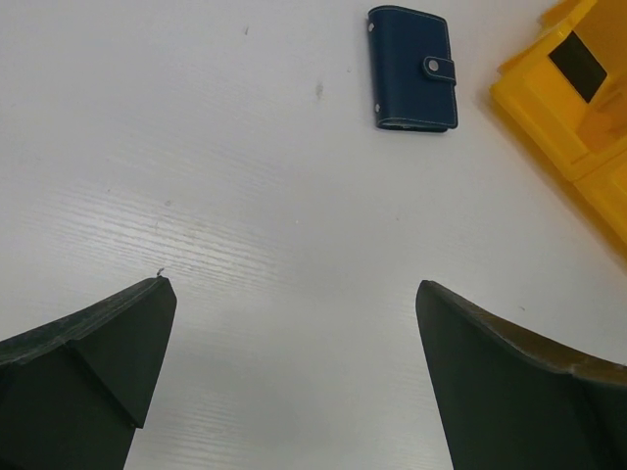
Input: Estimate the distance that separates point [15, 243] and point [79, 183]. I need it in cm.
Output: approximately 5.4 cm
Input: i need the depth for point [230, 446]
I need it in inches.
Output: approximately 11.4 in
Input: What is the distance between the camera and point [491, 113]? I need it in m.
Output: approximately 0.412 m
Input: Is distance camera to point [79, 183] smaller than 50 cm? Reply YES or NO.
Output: YES
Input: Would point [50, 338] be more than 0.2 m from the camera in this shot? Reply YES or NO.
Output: NO
